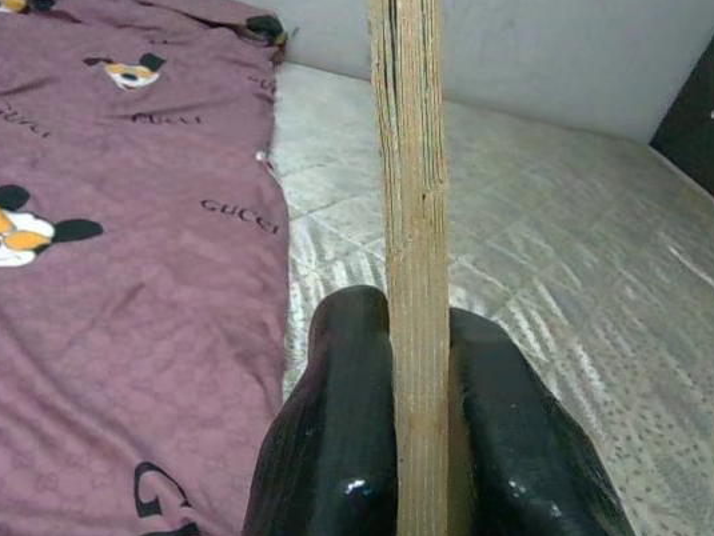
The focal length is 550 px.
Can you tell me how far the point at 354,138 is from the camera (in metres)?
1.02

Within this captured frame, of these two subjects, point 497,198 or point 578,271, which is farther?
point 497,198

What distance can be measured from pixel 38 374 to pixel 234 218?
30.0cm

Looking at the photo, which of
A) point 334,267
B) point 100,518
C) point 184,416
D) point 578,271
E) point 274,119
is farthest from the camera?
point 274,119

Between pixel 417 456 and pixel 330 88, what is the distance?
120.7cm

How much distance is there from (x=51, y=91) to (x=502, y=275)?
0.70 meters

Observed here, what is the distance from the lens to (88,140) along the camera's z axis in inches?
28.82

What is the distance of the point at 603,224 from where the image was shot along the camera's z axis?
101.9 centimetres

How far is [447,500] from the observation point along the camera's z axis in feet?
0.26

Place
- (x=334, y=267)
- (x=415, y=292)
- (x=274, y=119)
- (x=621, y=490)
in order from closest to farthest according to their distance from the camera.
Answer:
(x=415, y=292) → (x=621, y=490) → (x=334, y=267) → (x=274, y=119)

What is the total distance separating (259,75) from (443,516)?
3.489 feet

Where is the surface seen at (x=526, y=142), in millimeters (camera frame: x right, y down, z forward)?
(398, -296, 1282)

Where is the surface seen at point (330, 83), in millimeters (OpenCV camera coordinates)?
(-60, -414, 1240)

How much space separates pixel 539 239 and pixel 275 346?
546 mm

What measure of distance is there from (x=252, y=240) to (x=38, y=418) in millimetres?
306

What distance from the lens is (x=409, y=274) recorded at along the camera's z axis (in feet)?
0.27

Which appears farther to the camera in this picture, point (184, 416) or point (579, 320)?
point (579, 320)

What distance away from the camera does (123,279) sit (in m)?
0.54

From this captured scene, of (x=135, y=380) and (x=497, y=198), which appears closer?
(x=135, y=380)

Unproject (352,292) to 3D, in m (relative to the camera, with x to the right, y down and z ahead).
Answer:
(-0.001, 0.004, 0.095)

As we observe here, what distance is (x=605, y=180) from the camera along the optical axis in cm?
121.4

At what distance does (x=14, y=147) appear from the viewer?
680mm

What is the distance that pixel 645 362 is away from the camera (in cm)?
69.5
